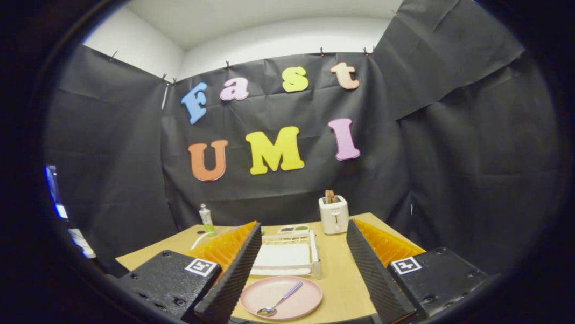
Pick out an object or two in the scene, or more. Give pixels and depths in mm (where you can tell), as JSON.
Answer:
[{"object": "white wire dish rack", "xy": [285, 256]}, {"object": "round pink plastic plate", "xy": [303, 303]}, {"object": "light wooden table", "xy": [343, 280], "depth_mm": 336}, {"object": "white toaster", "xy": [334, 214], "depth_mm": 695}, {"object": "small green-and-white bottle", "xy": [206, 219], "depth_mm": 779}]

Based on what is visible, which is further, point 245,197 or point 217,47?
point 217,47

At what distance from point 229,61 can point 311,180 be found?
4.321 feet

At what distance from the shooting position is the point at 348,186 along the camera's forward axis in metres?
1.034

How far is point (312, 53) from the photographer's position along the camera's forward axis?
116.0cm

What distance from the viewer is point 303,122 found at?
110.2cm

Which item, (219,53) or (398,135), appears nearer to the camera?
(398,135)

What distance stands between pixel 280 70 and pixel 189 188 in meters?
1.190

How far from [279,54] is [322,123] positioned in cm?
84.5

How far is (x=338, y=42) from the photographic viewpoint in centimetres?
118.8

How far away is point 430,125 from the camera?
681 mm

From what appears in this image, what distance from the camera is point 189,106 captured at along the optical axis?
113.5 centimetres

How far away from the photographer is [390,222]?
95.8 centimetres

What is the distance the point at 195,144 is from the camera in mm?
1109

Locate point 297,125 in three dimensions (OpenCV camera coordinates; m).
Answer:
(0.062, -0.272, 1.102)

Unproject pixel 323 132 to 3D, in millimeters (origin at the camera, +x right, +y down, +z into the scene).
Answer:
(231, -214, 1083)

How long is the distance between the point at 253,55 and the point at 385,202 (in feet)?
5.780

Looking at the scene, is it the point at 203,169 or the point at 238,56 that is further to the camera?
the point at 238,56
